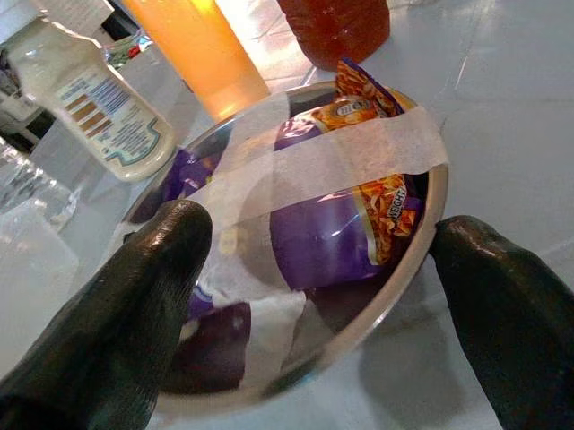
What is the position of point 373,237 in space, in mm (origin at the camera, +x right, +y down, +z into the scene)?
(26, 8, 108)

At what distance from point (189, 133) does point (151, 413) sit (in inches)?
9.31

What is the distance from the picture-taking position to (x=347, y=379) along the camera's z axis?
4.38 inches

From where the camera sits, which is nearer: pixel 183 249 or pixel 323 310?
pixel 183 249

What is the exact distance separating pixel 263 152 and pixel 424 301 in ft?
0.27

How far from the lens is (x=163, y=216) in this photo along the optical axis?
0.09 metres

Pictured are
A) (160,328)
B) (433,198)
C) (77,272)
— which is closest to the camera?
(160,328)

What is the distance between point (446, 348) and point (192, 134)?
0.23m

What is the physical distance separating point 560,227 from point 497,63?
9.9 cm

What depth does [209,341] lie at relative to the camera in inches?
4.93

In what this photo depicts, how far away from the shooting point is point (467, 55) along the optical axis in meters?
0.19

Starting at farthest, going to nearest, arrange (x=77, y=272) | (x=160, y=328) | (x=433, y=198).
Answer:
(x=77, y=272), (x=433, y=198), (x=160, y=328)

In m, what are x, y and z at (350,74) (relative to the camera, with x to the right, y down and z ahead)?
(0.026, -0.056, 0.149)

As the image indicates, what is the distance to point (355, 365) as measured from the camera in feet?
0.37

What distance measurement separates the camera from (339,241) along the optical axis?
111 mm

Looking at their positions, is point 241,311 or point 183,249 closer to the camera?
point 183,249

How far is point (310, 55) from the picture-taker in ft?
0.82

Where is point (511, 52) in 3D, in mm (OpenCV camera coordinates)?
(106, -75, 170)

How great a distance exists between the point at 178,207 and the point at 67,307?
0.133 feet

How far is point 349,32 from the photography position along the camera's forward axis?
0.22 metres

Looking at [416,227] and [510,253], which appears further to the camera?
[416,227]

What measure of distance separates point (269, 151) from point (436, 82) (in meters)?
0.10

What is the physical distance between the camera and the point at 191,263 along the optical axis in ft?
0.28
